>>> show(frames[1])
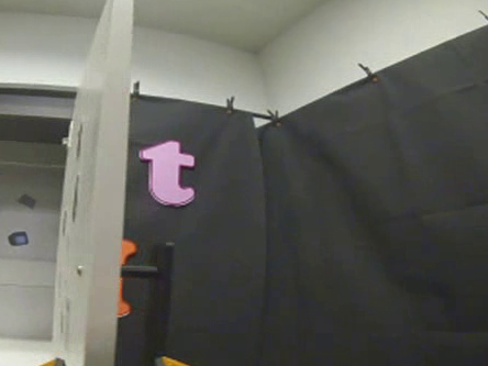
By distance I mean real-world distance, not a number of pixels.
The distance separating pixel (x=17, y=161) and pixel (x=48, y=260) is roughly 29 centimeters.
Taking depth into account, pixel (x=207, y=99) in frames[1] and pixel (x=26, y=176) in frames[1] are 133 centimeters apart.
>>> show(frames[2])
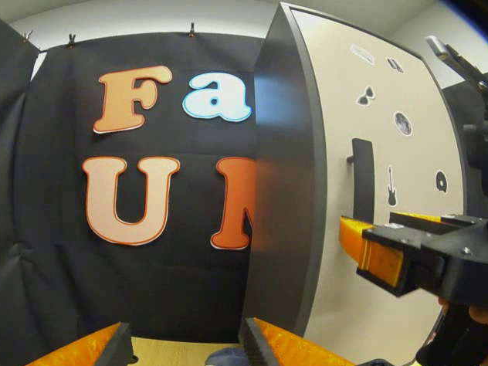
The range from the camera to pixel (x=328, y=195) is 31 centimeters.
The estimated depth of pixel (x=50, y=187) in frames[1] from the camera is 74 centimeters.
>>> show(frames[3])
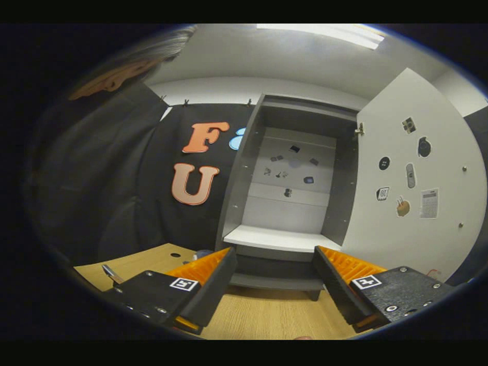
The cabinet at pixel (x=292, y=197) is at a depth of 74 centimeters.
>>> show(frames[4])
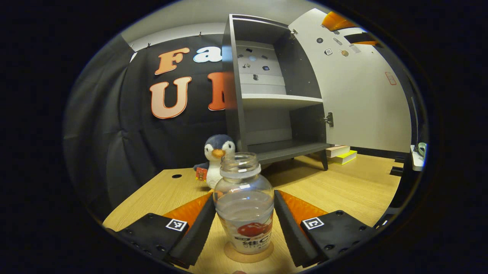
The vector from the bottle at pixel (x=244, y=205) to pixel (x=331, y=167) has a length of 61 centimeters.
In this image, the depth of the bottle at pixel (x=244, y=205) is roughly 10 centimeters.
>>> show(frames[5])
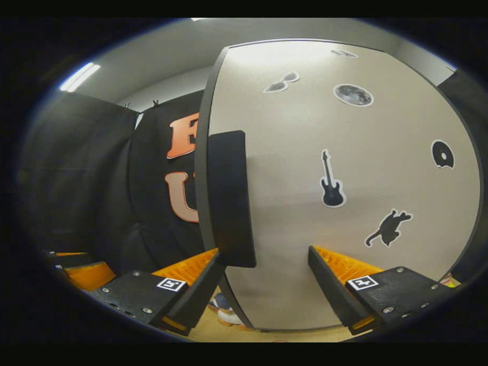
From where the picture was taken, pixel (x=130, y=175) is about 80 centimeters away.
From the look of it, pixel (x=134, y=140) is 83 centimeters from the camera.
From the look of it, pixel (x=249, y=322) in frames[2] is 14 centimeters from the camera.
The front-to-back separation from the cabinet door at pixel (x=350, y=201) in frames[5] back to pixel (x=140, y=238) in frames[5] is 65 centimeters.
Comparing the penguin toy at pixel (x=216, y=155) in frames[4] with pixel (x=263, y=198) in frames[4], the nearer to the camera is pixel (x=263, y=198) in frames[4].
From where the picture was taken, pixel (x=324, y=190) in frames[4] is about 32 centimeters away.
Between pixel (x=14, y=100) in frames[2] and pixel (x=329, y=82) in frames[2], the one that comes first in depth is pixel (x=329, y=82) in frames[2].
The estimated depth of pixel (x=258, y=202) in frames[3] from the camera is 76 centimeters.
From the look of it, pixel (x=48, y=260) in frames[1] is 69 centimeters from the camera.
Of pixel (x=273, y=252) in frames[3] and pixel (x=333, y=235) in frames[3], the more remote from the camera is pixel (x=273, y=252) in frames[3].
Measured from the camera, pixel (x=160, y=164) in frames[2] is 76 centimeters away.
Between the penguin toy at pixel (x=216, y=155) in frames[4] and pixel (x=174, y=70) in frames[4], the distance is 78 centimeters.
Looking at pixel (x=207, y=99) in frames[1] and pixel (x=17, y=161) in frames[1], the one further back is pixel (x=207, y=99) in frames[1].
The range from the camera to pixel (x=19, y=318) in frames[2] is 41 centimeters.
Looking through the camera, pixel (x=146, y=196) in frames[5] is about 81 centimeters away.
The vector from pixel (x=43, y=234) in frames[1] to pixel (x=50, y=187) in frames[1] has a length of 13 centimeters.
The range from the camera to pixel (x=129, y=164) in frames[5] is 81 centimeters.
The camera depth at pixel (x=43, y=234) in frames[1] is 70 centimeters.
